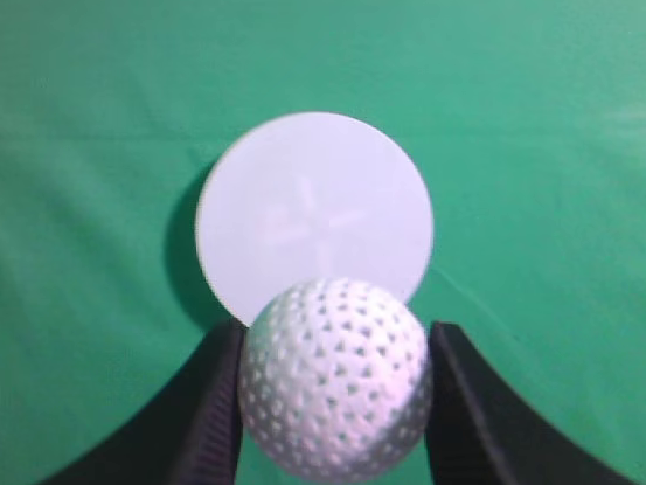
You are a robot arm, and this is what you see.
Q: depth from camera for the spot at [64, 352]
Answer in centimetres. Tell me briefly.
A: Relative to the camera, the spot at [64, 352] sits at a depth of 30.4 centimetres.
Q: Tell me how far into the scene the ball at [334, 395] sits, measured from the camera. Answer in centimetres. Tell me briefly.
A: Seen from the camera, the ball at [334, 395] lies at a depth of 9.9 centimetres.
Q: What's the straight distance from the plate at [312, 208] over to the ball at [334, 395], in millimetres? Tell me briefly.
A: The ball at [334, 395] lies at a distance from the plate at [312, 208] of about 200 millimetres.
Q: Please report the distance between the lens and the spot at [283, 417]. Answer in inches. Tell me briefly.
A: From the viewpoint of this photo, the spot at [283, 417] is 3.9 inches away.
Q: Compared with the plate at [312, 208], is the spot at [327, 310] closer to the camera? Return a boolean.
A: true
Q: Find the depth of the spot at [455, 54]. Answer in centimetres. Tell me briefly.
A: Measured from the camera, the spot at [455, 54] is 30.3 centimetres away.
